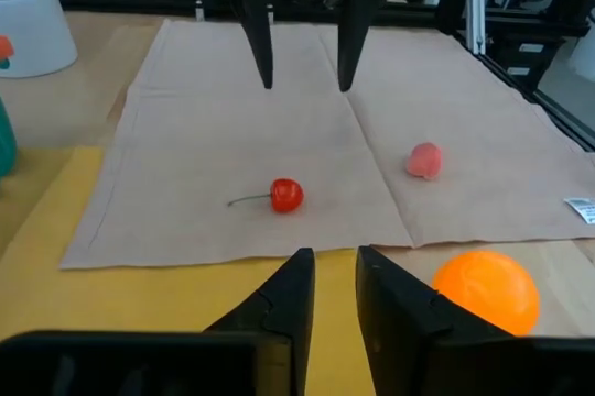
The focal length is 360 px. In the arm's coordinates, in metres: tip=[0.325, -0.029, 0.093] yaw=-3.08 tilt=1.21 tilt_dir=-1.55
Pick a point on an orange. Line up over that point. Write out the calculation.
Orange: at (482, 279)
Going straight down, the gripper lands at: (307, 393)
Error right in the image ≈ 0.088 m
Error up in the image ≈ 0.041 m
Image right, in the arm's axes = (cos(yaw), sin(yaw)) = (cos(-3.08), sin(-3.08)) = (-0.998, -0.062)
Image up, in the arm's axes = (-sin(yaw), cos(yaw)) = (0.062, -0.998)
Move = error right × image right + error up × image up = 0.088 × (-0.998, -0.062) + 0.041 × (0.062, -0.998) = (-0.085, -0.046) m
New position = tip + move = (0.325, -0.029) + (-0.085, -0.046) = (0.240, -0.075) m
Distance to move = √((-0.085)² + (-0.046)²) = 0.097 m
Already lined up (within 0.02 m)? 0.097 ≥ 0.02, so no
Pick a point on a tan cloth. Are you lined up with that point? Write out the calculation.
Tan cloth: at (217, 135)
Going straight down, the gripper lands at: (307, 393)
Error right in the image ≈ -0.081 m
Error up in the image ≈ 0.215 m
Image right, in the arm's axes = (cos(yaw), sin(yaw)) = (cos(-3.08), sin(-3.08)) = (-0.998, -0.062)
Image up, in the arm's axes = (-sin(yaw), cos(yaw)) = (0.062, -0.998)
Move = error right × image right + error up × image up = -0.081 × (-0.998, -0.062) + 0.215 × (0.062, -0.998) = (0.094, -0.210) m
New position = tip + move = (0.325, -0.029) + (0.094, -0.210) = (0.419, -0.239) m
Distance to move = √(0.094² + (-0.210)²) = 0.230 m
Lined up (within 0.02 m)? 0.230 ≥ 0.02, so no
